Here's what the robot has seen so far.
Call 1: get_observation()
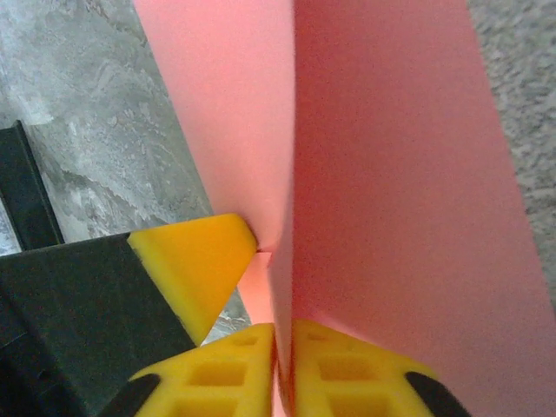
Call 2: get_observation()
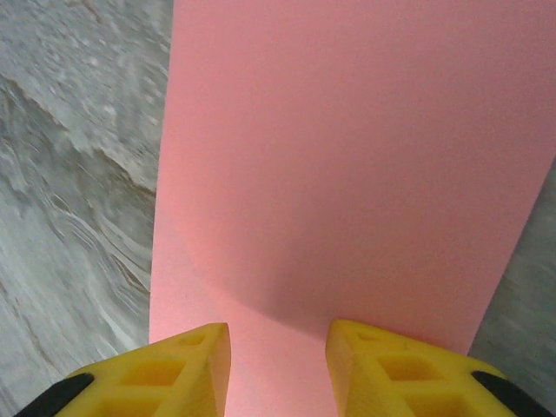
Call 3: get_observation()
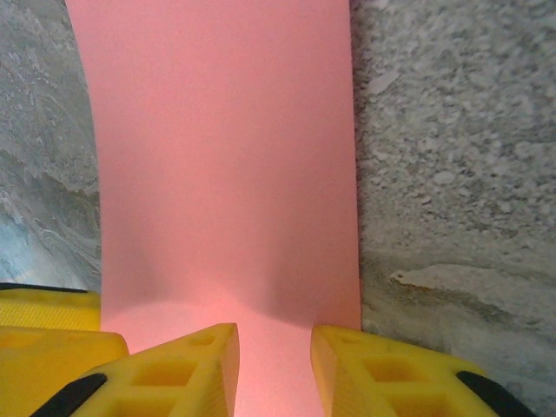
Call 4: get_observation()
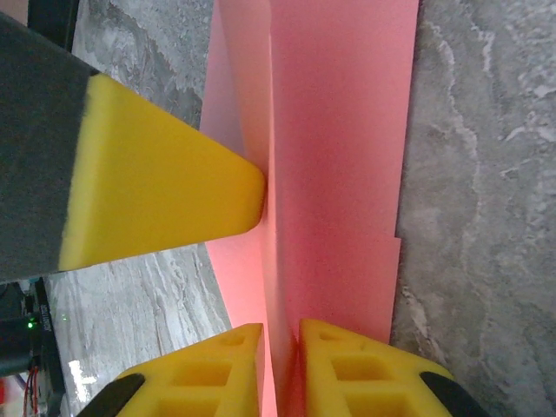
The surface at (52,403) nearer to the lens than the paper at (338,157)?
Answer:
no
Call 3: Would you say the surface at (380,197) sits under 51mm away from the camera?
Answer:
no
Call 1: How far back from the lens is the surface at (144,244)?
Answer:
Estimated at 89mm.
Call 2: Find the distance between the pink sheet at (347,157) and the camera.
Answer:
The pink sheet at (347,157) sits about 82mm away.
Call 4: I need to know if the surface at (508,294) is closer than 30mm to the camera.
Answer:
no
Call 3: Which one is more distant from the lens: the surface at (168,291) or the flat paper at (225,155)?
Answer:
The surface at (168,291) is farther.
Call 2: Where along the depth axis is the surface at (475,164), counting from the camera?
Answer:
Maybe 68mm.
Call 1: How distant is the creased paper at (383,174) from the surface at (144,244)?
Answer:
It comes to 62mm.
